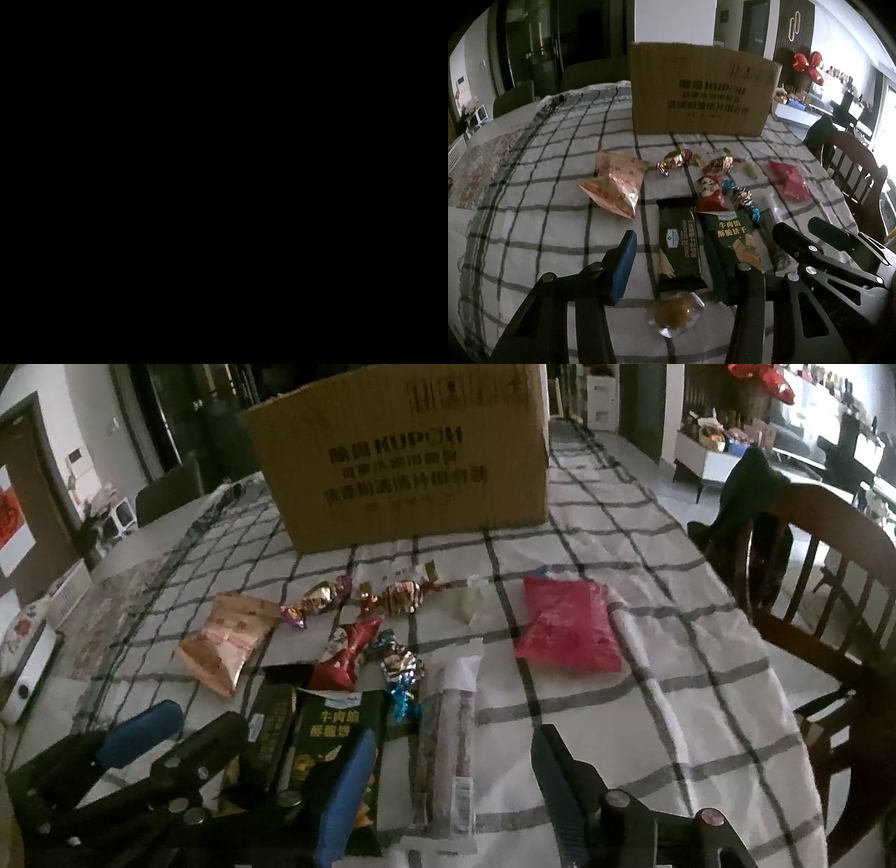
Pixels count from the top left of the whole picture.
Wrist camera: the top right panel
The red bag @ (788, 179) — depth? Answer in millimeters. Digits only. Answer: 190
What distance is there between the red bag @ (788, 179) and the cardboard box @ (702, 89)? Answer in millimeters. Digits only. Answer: 174
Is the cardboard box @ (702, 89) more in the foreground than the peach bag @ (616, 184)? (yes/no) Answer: no
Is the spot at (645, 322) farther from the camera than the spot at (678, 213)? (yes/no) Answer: no
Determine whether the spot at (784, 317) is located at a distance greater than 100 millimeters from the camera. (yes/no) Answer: no
